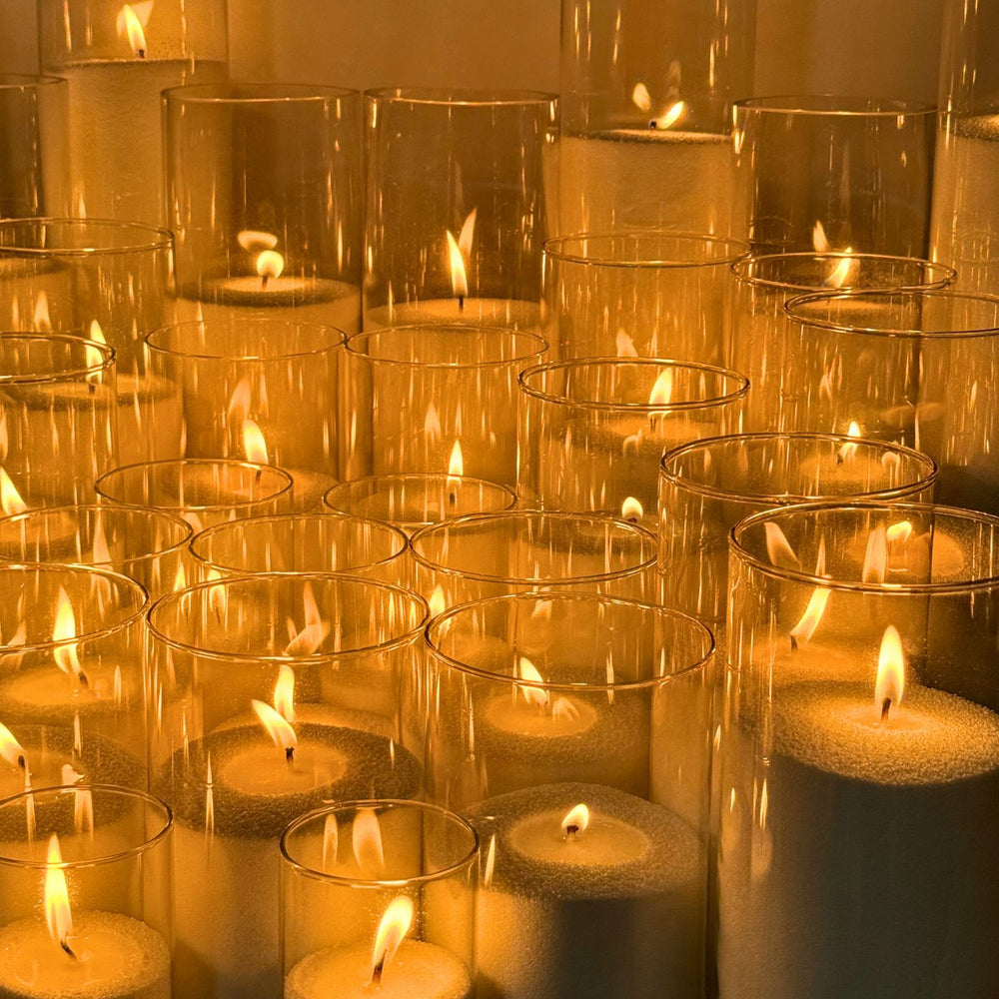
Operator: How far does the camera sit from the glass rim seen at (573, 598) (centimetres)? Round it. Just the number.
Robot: 89
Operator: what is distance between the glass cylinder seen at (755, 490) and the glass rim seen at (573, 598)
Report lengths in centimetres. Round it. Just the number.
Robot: 9
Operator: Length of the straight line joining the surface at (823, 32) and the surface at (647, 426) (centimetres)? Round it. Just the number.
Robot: 34
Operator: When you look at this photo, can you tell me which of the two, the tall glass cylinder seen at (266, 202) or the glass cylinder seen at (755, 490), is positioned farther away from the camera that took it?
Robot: tall glass cylinder
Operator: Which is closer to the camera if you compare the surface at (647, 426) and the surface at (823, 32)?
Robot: surface at (647, 426)
